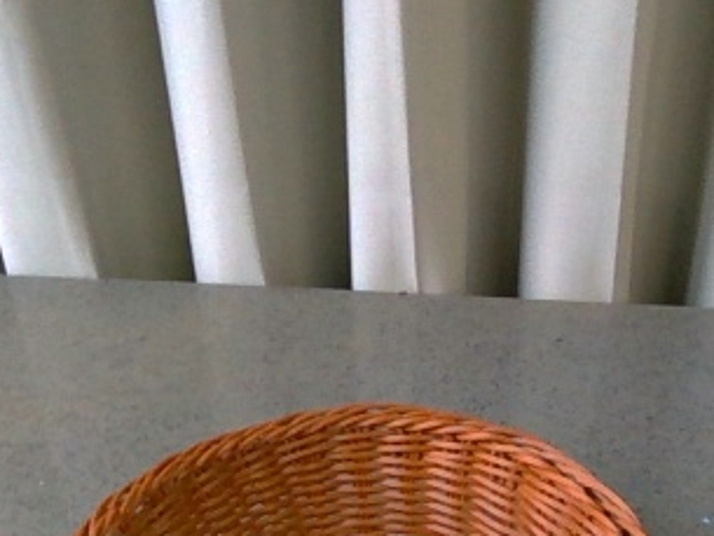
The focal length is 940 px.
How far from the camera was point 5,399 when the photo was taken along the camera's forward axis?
1.955ft

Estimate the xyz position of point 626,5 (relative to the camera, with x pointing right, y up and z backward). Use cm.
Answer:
(16.3, 15.7, -57.3)

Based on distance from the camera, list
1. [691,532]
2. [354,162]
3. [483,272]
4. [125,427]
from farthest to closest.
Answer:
[483,272], [354,162], [125,427], [691,532]

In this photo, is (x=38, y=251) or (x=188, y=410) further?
(x=38, y=251)

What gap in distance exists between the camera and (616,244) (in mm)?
651

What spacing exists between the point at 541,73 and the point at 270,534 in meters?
0.352

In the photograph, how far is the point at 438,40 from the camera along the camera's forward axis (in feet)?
1.979

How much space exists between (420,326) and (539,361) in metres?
0.094

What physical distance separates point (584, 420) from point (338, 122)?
0.939 ft

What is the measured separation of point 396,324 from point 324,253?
10.2 cm

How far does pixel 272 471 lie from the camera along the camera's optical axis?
426mm

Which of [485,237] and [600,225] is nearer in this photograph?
[600,225]

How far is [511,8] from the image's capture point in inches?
24.36

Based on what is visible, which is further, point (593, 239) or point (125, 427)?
point (593, 239)

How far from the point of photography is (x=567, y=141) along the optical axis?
0.625m

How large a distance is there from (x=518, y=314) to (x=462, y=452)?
0.267 meters

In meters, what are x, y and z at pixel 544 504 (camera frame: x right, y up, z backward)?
(0.080, -0.101, -0.388)

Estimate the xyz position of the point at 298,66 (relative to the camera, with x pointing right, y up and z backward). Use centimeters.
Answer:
(-3.9, 13.6, -66.2)

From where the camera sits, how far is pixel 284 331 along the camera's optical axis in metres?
0.661

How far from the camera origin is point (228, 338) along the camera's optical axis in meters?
0.654

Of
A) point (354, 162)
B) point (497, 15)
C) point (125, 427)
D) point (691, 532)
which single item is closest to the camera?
point (691, 532)

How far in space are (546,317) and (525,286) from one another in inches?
1.72

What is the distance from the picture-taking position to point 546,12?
0.599m
